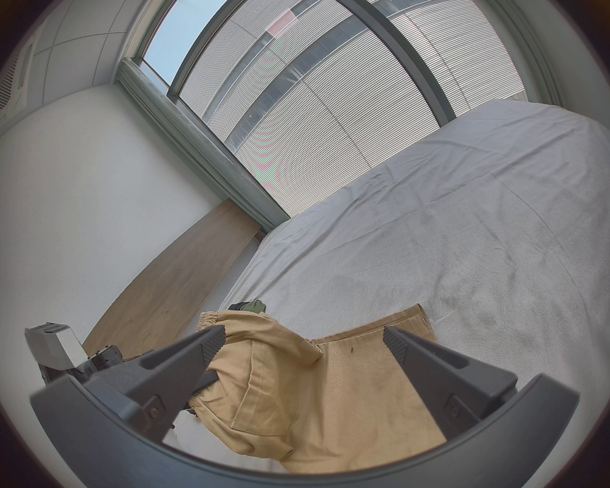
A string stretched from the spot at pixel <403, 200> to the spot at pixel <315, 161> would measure 838 mm.
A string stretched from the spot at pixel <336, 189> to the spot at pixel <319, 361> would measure 1158 mm.
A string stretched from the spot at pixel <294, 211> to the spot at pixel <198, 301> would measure 986 mm.
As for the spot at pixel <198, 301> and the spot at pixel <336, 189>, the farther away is the spot at pixel <336, 189>.
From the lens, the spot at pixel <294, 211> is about 1433 mm away.
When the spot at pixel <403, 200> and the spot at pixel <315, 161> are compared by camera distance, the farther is the spot at pixel <315, 161>.
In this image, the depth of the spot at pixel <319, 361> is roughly 281 mm.
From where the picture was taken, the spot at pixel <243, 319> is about 225 mm away.
